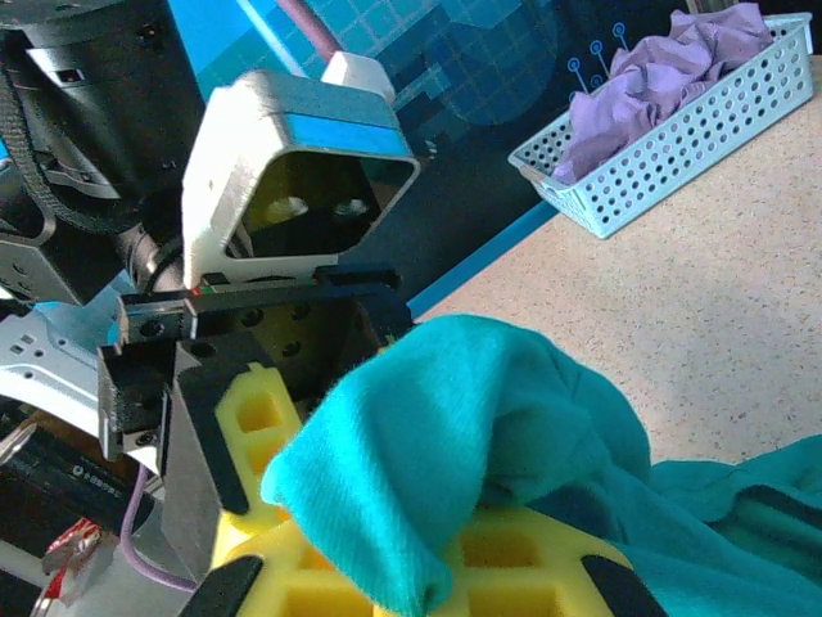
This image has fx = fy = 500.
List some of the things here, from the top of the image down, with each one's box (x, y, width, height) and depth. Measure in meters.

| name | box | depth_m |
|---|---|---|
| purple cloth | [552, 3, 221, 182] | 0.587 |
| light blue plastic basket | [509, 13, 304, 226] | 0.520 |

